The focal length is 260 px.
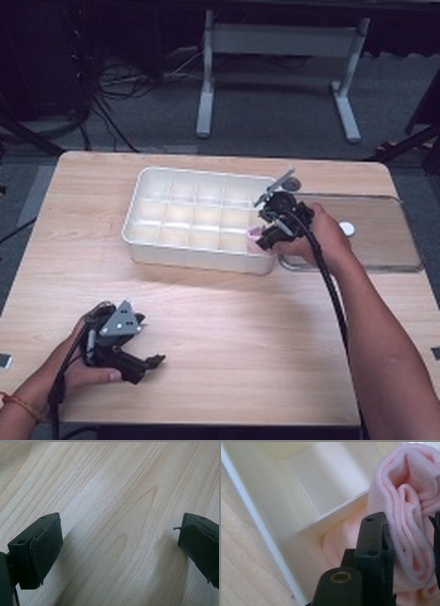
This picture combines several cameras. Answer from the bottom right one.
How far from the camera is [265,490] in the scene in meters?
0.12

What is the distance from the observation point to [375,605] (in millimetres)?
75

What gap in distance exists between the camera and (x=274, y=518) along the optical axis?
110 millimetres

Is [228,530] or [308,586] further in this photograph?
[228,530]

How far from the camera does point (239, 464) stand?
10.8cm

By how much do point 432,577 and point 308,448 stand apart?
0.12 m

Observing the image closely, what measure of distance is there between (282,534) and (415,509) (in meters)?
0.05

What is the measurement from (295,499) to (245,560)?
49 mm

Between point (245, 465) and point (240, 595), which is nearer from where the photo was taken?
point (245, 465)

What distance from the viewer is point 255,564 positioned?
17.6cm

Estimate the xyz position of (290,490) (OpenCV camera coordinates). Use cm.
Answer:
(-2.3, -2.1, 16.9)

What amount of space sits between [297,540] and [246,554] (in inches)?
2.66

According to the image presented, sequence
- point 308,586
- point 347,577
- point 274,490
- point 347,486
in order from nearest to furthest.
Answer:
point 347,577, point 308,586, point 274,490, point 347,486

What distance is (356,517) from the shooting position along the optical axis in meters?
0.13

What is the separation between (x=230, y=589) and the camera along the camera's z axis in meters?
0.18

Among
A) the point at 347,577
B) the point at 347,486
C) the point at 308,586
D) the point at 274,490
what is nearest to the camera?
the point at 347,577

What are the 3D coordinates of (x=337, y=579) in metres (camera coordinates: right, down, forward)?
(0.002, 0.014, 0.070)

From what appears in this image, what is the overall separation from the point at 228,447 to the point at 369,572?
7.2 cm

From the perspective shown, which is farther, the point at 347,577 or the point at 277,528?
the point at 277,528

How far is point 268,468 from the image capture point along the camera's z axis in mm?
148

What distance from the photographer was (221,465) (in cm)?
18.8

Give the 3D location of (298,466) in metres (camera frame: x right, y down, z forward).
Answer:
(-0.019, -0.037, 0.176)

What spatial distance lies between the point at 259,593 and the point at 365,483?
94 mm
